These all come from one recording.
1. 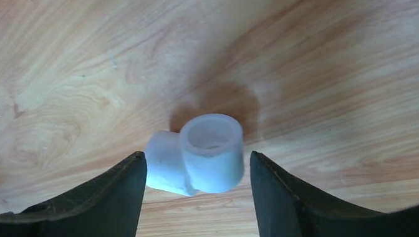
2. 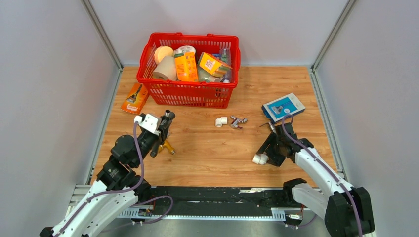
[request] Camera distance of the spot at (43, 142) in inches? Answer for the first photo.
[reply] Approximately 9.8 in.
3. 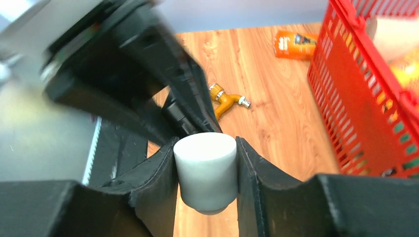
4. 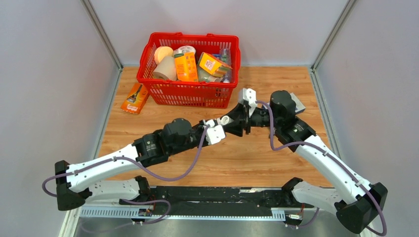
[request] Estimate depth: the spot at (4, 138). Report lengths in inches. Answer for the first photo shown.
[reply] Approximately 10.7 in.
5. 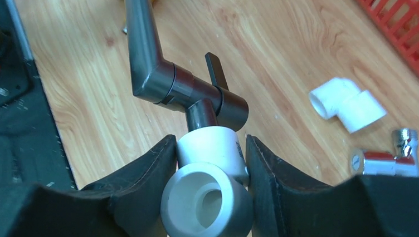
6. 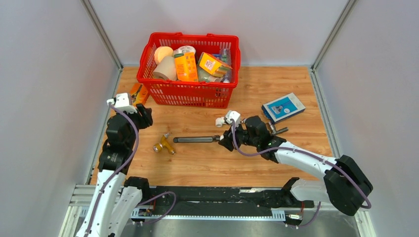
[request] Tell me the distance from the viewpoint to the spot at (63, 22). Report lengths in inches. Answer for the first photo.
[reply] Approximately 6.2 in.
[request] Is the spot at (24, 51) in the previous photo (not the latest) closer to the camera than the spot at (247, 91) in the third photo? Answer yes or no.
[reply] Yes.
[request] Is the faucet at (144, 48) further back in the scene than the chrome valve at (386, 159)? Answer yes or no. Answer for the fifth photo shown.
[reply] No.
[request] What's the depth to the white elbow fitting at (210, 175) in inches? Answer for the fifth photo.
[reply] Approximately 4.2 in.
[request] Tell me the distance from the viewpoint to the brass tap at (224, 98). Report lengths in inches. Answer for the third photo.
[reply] Approximately 20.5 in.
